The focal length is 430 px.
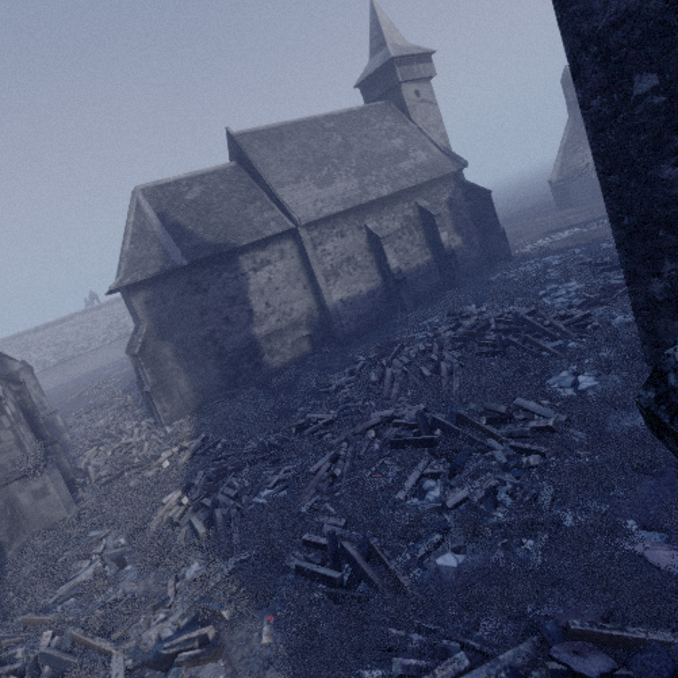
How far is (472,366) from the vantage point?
1382cm

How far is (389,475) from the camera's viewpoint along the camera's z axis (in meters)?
10.7

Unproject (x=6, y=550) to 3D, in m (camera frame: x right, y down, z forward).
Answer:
(-10.18, 6.38, 13.34)

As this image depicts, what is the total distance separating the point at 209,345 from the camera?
67.7 feet

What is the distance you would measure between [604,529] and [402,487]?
3.78 m

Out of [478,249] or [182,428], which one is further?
[478,249]

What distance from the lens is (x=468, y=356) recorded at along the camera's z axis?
15.7m

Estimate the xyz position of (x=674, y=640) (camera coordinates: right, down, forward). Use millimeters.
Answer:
(3713, 3316, 5263)

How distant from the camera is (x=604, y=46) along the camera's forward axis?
12.1 feet

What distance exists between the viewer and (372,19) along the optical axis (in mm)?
29074

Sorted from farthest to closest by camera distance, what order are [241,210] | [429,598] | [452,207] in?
[452,207] > [241,210] > [429,598]

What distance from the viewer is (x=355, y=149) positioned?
85.8 ft

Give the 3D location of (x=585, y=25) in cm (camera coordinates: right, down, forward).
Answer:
(217, -278, 371)

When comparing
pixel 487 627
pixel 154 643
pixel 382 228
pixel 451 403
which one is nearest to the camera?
pixel 487 627

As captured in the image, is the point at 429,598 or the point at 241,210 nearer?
the point at 429,598

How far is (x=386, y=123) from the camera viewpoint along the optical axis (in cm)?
2835

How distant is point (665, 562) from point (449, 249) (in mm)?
21806

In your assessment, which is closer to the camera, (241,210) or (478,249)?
(241,210)

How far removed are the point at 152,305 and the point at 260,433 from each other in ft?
30.7

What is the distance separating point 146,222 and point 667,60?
2133cm

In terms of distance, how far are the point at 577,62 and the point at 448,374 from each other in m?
11.2

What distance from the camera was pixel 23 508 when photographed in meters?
13.9

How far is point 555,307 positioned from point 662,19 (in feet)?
49.5
